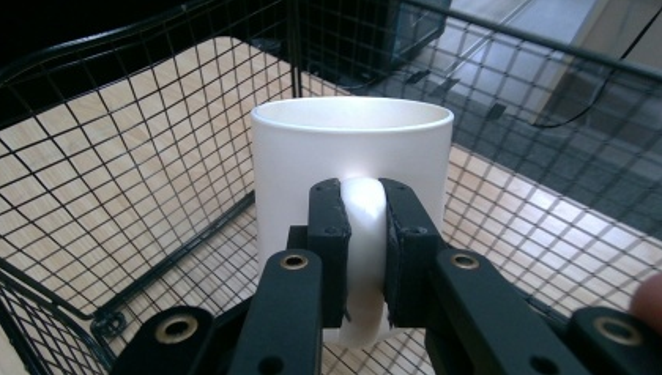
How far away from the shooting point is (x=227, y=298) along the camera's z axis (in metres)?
0.23

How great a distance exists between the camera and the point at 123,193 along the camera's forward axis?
19.5 centimetres

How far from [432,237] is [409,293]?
14 millimetres

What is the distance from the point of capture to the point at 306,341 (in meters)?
0.05

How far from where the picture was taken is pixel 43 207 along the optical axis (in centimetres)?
28.2

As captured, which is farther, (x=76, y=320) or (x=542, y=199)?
(x=542, y=199)

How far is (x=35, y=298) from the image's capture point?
6.96 inches

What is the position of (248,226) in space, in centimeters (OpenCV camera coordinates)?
(-6.6, 3.1, 27.3)

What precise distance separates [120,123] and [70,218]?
0.12 metres

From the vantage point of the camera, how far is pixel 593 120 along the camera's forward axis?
51.62 inches

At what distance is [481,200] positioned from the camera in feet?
0.96

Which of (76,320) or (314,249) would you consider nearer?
(314,249)

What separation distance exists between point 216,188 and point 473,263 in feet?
0.86

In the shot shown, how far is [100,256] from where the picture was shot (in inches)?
9.94

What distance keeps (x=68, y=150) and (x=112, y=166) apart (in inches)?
2.12

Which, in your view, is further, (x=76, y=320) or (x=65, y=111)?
(x=65, y=111)

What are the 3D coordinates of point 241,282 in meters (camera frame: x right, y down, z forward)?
(-0.063, 0.067, 0.241)
